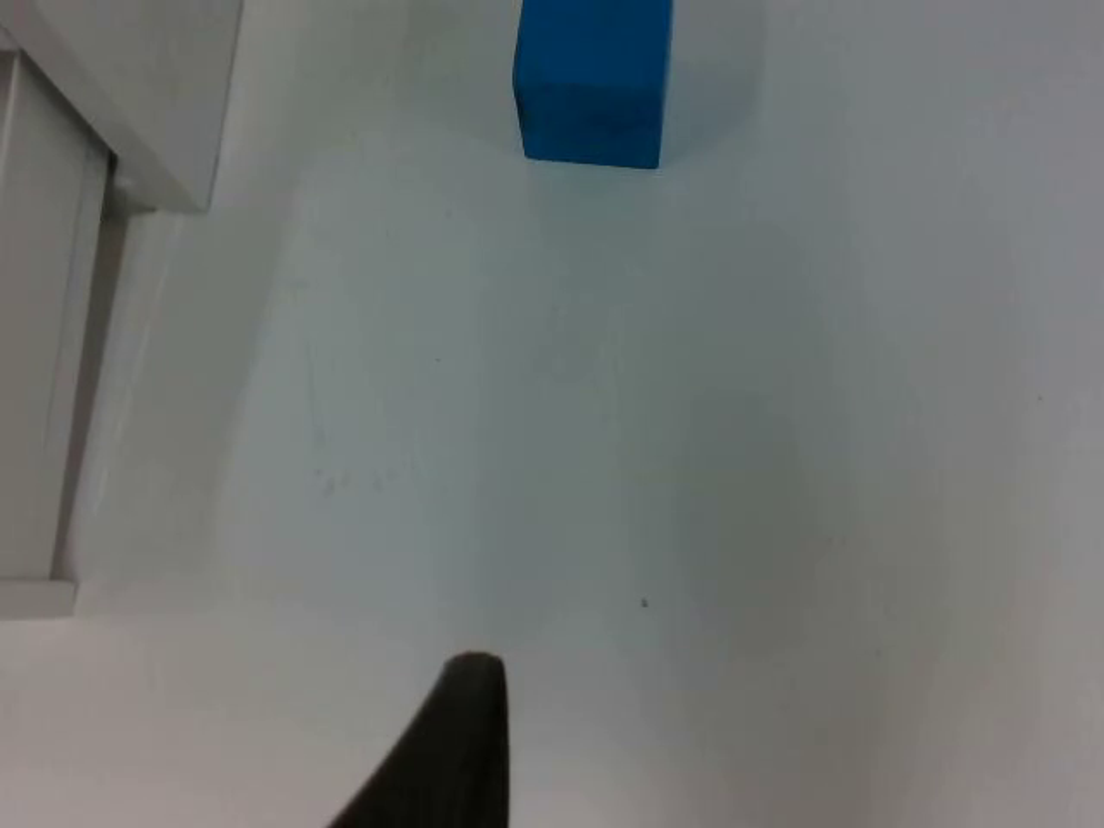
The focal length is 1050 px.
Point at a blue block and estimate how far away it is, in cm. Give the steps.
Pixel: (592, 59)
Endpoints: (515, 74), (665, 84)
Apparent size = √((665 − 515)² + (84 − 74)²) = 150 px
Real size ≈ 4.8 cm
Depth = focal length × real size / apparent size = 1050 × 4.8 / 150 = 33.6 cm
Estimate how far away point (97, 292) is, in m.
0.381
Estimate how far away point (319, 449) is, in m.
0.361
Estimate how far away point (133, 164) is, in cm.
35.5
